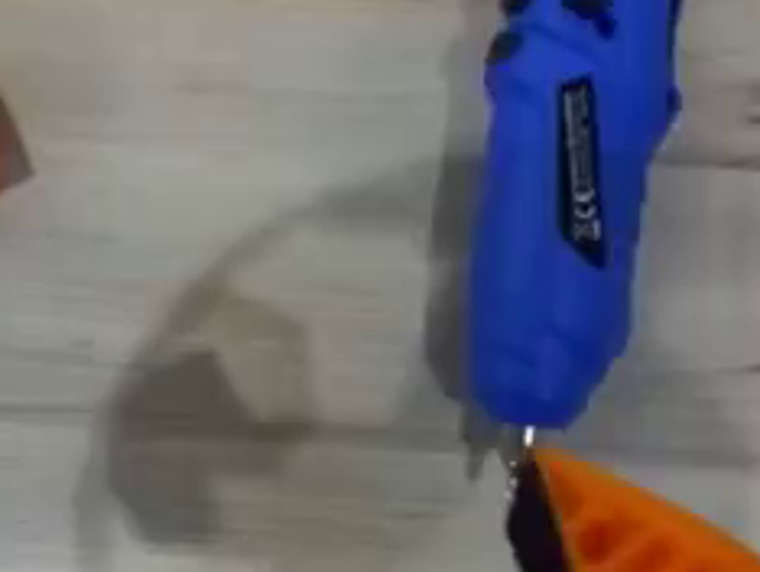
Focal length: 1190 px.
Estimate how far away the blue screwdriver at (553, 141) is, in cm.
32.3
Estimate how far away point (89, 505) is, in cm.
38.5
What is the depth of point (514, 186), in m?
0.327
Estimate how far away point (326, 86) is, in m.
0.366
